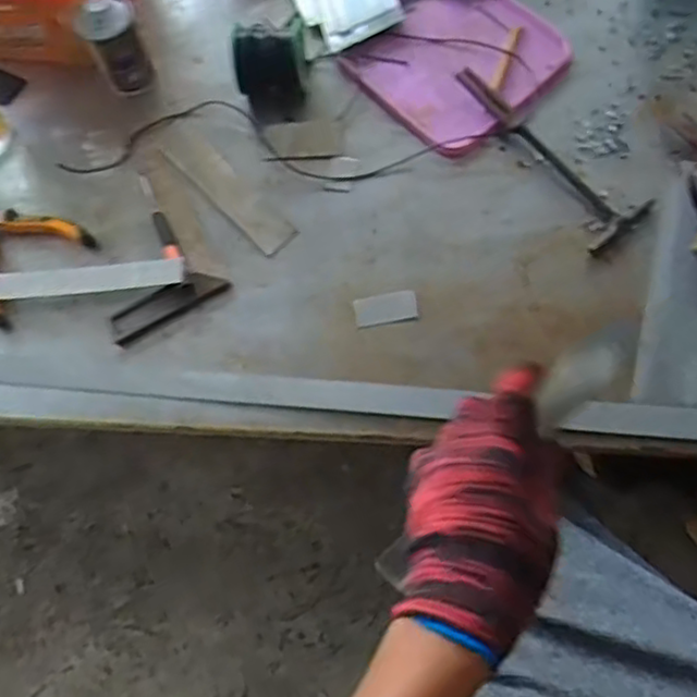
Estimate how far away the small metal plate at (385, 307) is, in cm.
65.7
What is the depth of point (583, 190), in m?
0.705
